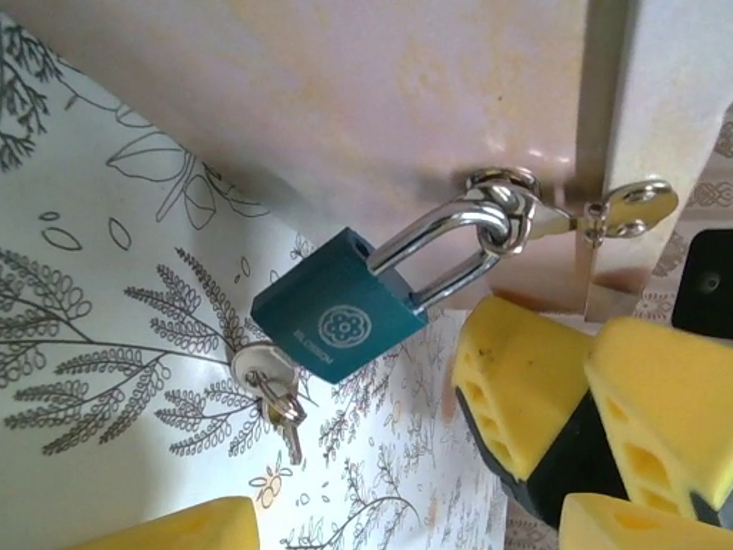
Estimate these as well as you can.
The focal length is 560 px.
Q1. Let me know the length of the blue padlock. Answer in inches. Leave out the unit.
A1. 1.8

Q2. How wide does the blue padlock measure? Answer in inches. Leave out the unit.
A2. 0.9

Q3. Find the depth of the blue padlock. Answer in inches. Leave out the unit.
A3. 4.0

